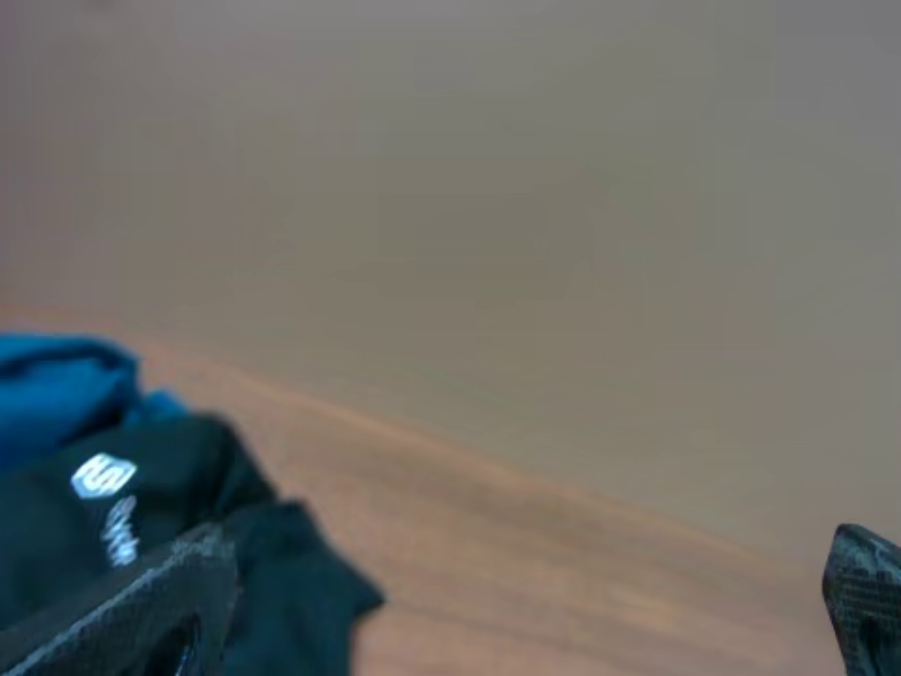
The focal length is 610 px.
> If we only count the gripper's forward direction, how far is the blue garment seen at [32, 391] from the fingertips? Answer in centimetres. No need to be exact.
about 20 cm
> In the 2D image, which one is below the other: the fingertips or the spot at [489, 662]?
the spot at [489, 662]
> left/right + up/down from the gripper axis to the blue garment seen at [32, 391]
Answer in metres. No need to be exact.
left 0.27 m, down 0.09 m
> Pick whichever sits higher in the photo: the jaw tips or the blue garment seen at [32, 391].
the blue garment seen at [32, 391]
